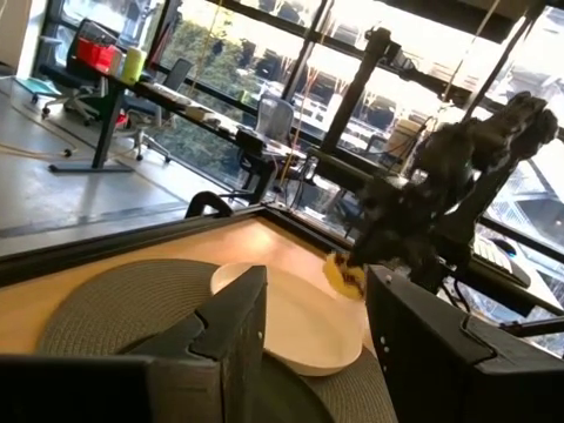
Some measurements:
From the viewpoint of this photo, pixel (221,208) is 2.2 feet away.
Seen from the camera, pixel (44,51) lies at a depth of 11.1 feet.
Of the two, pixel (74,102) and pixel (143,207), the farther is pixel (74,102).
